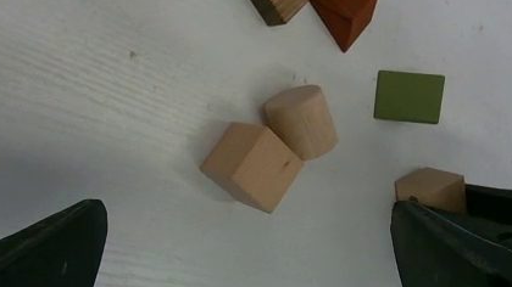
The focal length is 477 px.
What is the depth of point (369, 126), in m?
0.285
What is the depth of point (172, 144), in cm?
21.4
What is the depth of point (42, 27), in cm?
17.8
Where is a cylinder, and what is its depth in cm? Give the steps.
Position in the image: (301, 121)
Opposite edges: (288, 89), (311, 160)
Size in the image = sqrt((311 - 288)**2 + (160 - 89)**2) = 75 px
Actual size ~ 3.7 cm
Distance from the camera = focal length * actual size / size in the image = 477 * 3.7 / 75 = 23.5 cm
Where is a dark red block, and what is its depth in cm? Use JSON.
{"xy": [350, 6], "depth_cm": 24.4}
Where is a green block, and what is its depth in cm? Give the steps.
Position in the image: (410, 96)
Opposite edges: (375, 94), (442, 100)
Size in the image = sqrt((442 - 375)**2 + (100 - 94)**2) = 67 px
Actual size ~ 3.9 cm
Distance from the camera = focal length * actual size / size in the image = 477 * 3.9 / 67 = 27.8 cm
